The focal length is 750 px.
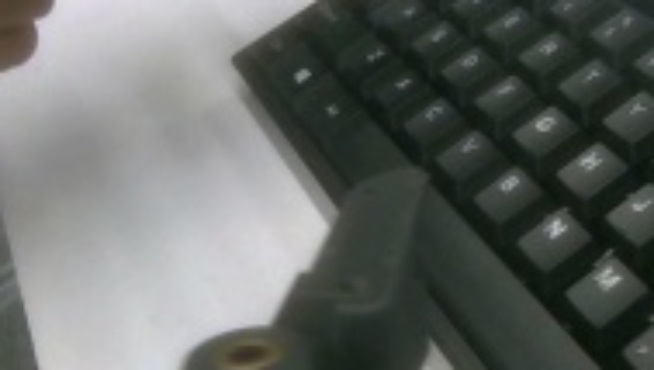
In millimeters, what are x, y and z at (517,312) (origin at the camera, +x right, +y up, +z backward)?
(42, -28, -162)

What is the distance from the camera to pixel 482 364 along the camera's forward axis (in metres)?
0.162

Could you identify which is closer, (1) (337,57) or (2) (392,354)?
(2) (392,354)

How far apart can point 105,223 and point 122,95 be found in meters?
0.068

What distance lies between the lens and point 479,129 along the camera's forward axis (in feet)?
0.680

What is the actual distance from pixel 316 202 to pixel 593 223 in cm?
9.4

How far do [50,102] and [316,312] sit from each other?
11.38 inches

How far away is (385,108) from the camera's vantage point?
22.2 centimetres

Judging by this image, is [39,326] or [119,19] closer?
[39,326]

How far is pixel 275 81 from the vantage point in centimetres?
25.8

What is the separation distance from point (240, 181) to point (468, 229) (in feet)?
0.320

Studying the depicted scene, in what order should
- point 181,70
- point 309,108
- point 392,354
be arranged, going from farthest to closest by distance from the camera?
point 181,70, point 309,108, point 392,354

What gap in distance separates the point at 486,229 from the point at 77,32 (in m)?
0.251

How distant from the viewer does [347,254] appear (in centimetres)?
8.2

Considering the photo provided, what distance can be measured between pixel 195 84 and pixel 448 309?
16.6 cm

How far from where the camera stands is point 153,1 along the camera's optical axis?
0.362m

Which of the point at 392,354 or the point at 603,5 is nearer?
the point at 392,354

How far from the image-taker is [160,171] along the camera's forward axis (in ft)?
0.910

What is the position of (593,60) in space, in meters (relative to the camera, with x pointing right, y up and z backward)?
(0.072, 0.034, -0.196)

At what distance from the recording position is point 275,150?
0.260 m

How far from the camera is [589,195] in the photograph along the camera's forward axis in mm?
170

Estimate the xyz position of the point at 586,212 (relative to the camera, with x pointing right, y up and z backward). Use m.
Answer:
(0.061, -0.007, -0.170)

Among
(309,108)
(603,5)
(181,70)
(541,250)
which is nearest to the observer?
(541,250)
